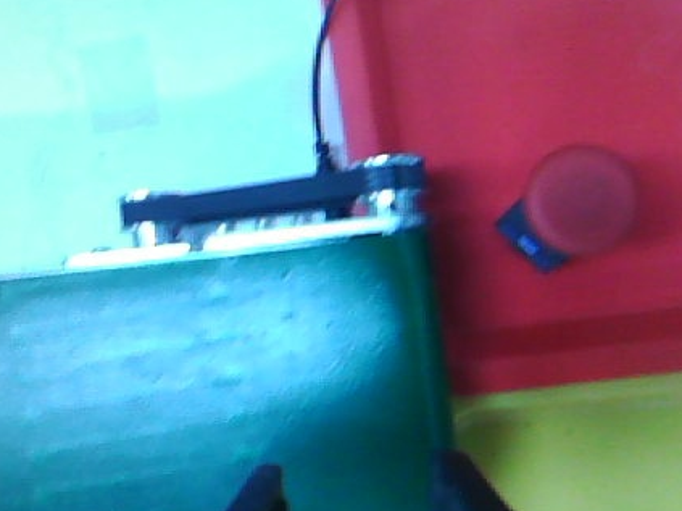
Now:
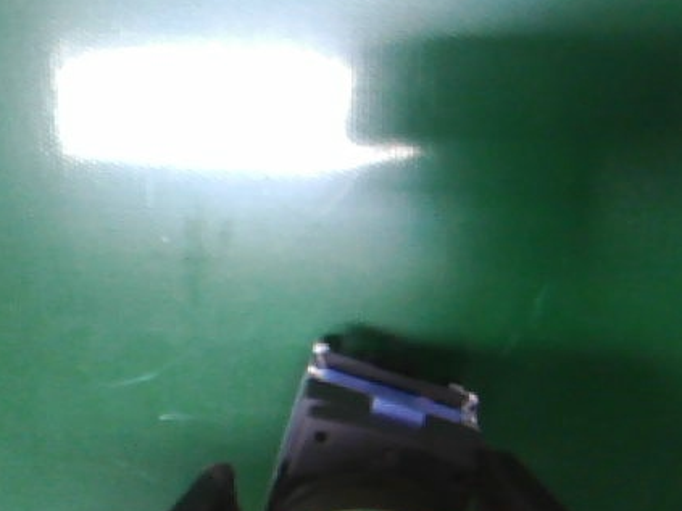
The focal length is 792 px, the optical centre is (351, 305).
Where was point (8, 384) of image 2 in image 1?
out of view
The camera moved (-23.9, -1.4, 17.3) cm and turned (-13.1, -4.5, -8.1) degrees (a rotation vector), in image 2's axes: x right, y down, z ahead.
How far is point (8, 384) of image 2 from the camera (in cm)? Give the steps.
In image 1: out of view, so can't triangulate
Depth by eye ≈ 15.9 cm
